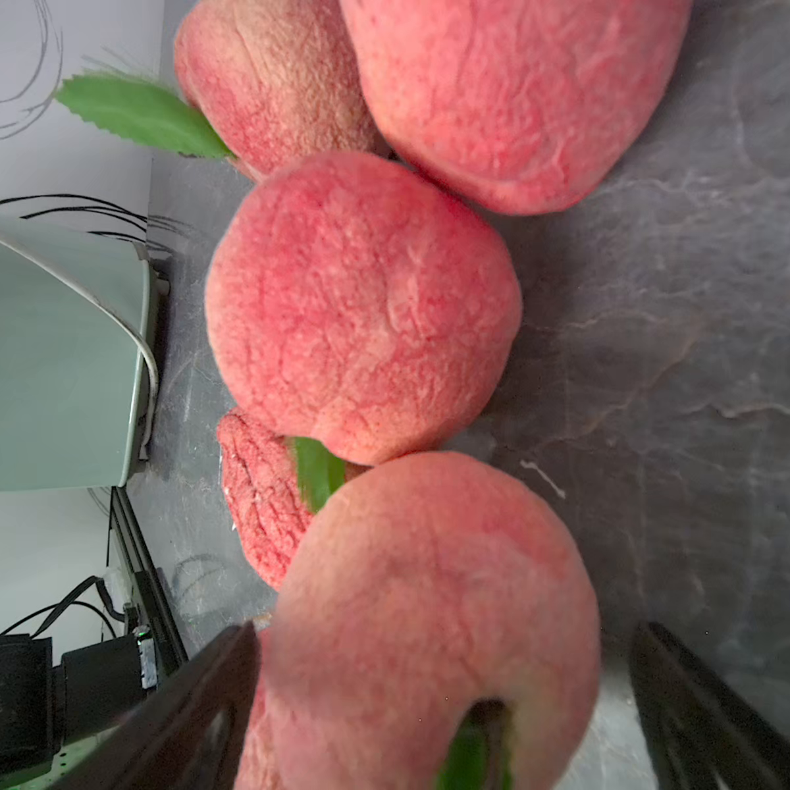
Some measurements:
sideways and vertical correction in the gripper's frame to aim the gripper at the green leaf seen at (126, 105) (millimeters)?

100 mm left and 101 mm up

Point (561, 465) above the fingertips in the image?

Yes

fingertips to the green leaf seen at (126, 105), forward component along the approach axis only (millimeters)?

About 96 mm

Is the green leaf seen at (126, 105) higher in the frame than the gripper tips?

Yes

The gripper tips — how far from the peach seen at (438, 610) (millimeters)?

About 34 mm

